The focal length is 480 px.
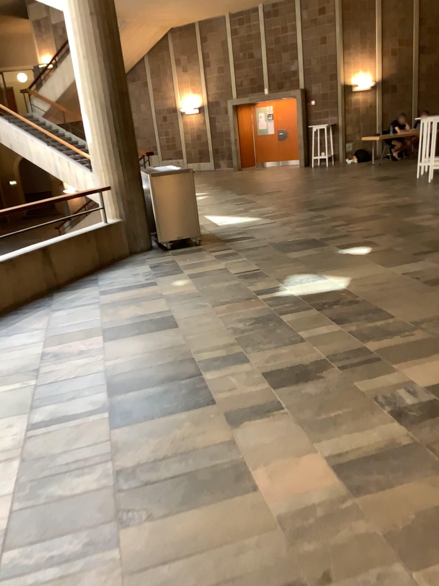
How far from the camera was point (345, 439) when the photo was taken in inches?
90.7

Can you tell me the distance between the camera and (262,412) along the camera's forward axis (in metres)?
2.60

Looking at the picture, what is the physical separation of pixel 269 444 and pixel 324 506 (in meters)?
0.45

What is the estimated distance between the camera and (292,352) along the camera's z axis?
3.22m

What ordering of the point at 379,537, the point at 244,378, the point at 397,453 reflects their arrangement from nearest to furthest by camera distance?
the point at 379,537 → the point at 397,453 → the point at 244,378

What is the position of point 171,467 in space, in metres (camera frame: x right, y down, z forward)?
(-0.22, 0.84, 2.25)

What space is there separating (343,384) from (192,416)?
880 mm

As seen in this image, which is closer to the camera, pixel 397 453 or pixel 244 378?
pixel 397 453

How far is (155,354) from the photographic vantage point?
341 cm

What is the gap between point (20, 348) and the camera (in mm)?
3779

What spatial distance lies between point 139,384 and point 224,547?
4.52 feet

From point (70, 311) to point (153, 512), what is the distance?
9.14 feet

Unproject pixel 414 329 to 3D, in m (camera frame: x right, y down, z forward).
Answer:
(1.34, 0.29, 3.32)

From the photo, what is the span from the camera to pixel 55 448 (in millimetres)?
2475

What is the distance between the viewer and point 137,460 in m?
2.32

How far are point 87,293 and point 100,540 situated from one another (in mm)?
3293

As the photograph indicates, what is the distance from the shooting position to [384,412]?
2.46 m

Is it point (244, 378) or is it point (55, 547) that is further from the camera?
point (244, 378)

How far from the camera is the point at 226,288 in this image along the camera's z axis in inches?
181

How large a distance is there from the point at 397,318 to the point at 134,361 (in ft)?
6.29

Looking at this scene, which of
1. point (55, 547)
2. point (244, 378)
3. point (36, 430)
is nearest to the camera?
point (55, 547)

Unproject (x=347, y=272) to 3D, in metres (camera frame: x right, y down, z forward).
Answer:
(1.24, -0.14, 4.67)
